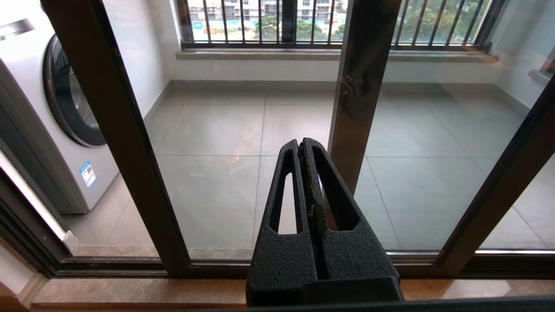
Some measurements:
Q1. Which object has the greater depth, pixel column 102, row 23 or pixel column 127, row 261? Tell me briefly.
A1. Pixel column 127, row 261.

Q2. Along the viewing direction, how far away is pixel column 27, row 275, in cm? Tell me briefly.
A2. That's 93.8 cm.

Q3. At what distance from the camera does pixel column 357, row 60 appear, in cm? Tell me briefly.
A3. Maybe 47.9 cm.

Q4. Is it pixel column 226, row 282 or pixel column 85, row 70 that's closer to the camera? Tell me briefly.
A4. Should be pixel column 85, row 70.

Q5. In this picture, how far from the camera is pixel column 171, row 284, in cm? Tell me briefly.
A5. It's 100.7 cm away.

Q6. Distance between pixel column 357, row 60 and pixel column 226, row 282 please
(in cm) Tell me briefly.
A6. I get 87.8 cm.

